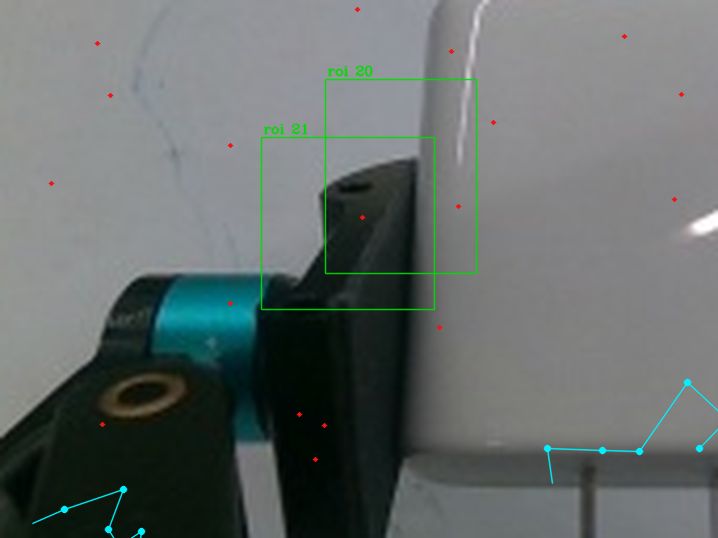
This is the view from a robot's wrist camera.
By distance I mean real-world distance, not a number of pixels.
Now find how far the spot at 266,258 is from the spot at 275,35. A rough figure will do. 0.06 metres
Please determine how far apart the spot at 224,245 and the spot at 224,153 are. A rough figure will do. 0.02 metres
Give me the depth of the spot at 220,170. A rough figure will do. 0.20 metres
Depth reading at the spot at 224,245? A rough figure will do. 0.19 metres
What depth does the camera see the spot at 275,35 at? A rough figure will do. 0.22 metres
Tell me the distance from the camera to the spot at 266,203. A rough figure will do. 0.20 metres
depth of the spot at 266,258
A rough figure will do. 0.19 metres
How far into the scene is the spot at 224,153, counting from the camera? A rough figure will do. 0.20 metres
